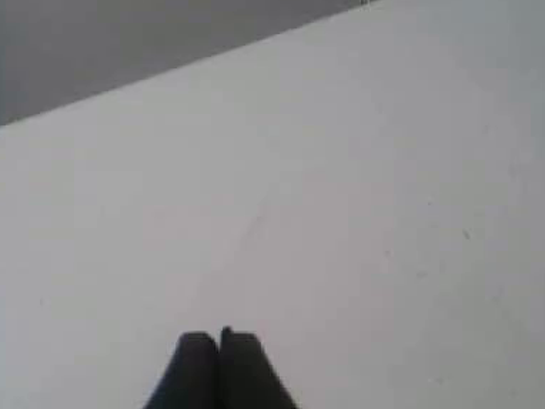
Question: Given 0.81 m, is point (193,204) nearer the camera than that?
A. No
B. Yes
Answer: B.

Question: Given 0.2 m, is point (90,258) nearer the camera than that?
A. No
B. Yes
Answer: A.

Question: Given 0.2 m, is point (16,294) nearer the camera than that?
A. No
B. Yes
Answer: A.

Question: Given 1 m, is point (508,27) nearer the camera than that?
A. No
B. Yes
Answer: B.

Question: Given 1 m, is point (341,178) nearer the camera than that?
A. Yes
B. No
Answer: A.

